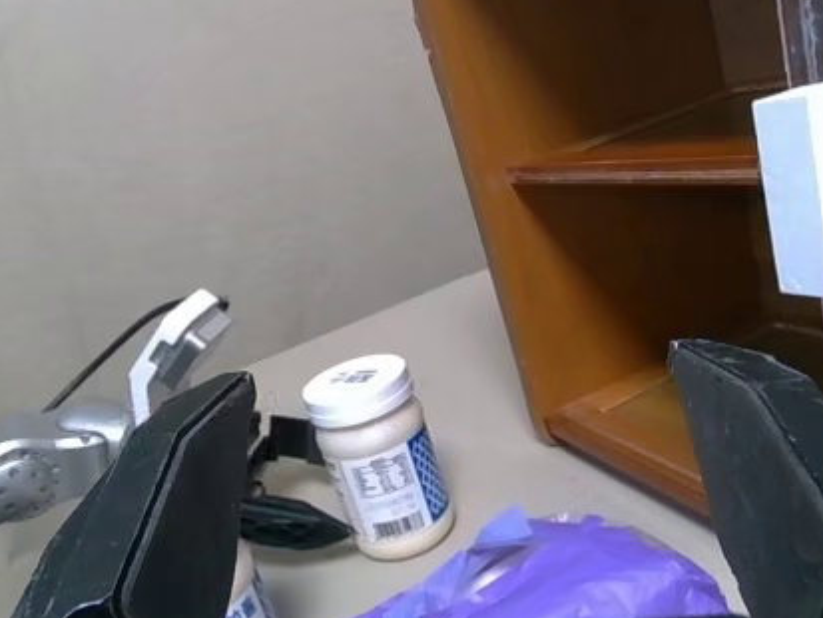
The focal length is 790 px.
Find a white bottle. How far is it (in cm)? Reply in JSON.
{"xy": [363, 407], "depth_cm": 38.3}
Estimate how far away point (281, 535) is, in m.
0.424
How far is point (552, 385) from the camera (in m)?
0.464
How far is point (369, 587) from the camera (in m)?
0.393
